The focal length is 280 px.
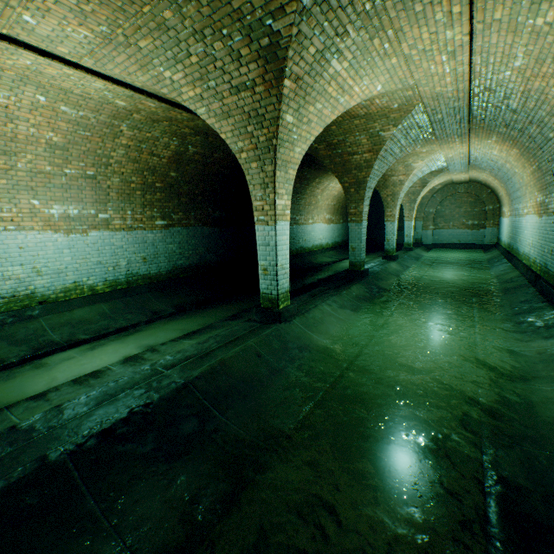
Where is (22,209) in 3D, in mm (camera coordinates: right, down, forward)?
(-5378, -1434, 5844)

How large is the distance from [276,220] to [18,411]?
442 cm

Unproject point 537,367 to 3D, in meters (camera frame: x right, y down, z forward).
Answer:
(3.66, 1.27, 3.88)

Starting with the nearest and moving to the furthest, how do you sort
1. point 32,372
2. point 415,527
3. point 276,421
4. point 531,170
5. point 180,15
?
point 415,527
point 276,421
point 180,15
point 32,372
point 531,170

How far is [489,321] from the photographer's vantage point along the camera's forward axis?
5.85 m

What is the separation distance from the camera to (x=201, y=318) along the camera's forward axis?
7195 mm

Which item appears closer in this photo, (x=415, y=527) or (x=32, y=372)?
(x=415, y=527)

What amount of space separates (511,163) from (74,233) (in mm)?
13615

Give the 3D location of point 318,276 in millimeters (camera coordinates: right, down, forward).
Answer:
(1885, -19, 12438)

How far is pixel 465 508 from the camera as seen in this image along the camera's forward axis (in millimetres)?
2215

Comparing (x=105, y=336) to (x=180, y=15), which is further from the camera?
(x=105, y=336)

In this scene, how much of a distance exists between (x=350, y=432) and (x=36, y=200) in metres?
7.51

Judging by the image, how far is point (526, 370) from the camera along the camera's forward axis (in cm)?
387

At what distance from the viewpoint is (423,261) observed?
14789 mm

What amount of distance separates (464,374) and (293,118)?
4.72 m

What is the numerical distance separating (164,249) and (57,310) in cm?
323

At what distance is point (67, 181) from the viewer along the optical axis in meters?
6.34

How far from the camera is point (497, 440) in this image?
8.92 feet

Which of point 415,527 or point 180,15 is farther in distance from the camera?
point 180,15

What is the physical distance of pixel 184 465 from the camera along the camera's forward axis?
2.50 m

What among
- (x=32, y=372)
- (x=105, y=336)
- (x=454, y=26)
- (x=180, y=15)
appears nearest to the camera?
(x=180, y=15)

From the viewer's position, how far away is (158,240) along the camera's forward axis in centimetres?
855

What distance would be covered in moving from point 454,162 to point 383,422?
12779mm
